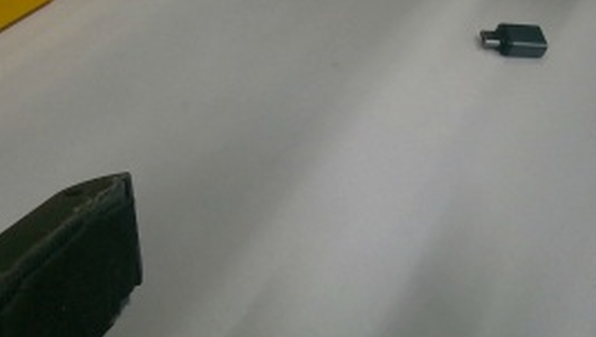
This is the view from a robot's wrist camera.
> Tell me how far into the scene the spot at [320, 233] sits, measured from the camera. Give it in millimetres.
152 millimetres
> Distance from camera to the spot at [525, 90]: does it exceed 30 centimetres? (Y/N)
N
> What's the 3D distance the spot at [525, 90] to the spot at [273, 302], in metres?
0.133 metres
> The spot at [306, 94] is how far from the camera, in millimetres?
184 millimetres
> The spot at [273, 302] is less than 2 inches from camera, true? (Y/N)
N
